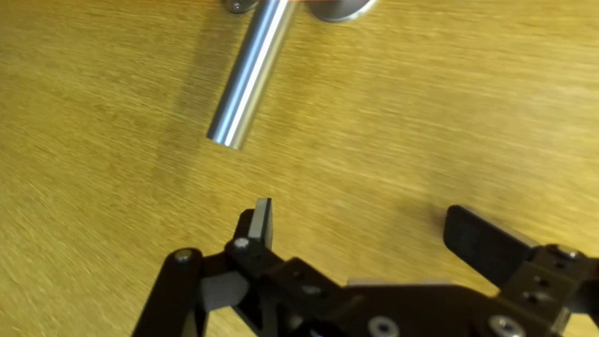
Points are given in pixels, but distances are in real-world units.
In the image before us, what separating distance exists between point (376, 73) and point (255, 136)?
0.091m

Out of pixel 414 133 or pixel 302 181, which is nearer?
pixel 414 133

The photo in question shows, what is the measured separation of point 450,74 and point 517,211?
82 millimetres

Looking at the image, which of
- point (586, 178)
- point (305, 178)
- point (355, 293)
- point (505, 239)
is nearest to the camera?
point (355, 293)

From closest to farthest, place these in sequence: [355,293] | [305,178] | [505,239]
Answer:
[355,293], [505,239], [305,178]

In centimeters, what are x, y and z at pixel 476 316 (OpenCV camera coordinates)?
(4.1, 3.4, 7.3)

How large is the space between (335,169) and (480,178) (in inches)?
3.15

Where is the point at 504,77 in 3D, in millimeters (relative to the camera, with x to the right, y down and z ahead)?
(112, -48, 171)

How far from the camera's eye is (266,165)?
0.222m

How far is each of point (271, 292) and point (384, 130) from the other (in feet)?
0.433

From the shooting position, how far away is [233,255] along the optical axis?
106 mm

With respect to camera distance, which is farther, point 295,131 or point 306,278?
point 295,131

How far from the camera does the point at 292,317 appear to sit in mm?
86

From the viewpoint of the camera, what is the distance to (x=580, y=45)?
15.9 centimetres

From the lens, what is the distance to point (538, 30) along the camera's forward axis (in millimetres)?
167

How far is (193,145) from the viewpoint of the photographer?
24.9cm

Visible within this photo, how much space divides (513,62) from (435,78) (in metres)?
0.038

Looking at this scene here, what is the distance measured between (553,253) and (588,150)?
0.080m

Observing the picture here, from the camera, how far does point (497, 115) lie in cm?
17.0

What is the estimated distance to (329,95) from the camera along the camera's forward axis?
0.690ft

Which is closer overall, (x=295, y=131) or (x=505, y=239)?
(x=505, y=239)

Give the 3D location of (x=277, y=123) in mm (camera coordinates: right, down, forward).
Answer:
(-12, -31, 223)

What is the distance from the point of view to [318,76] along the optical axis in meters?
0.215
